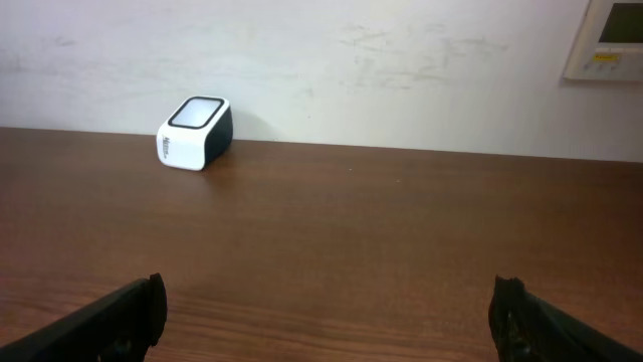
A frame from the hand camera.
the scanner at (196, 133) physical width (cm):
12.4
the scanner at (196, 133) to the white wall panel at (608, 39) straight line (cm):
64.1
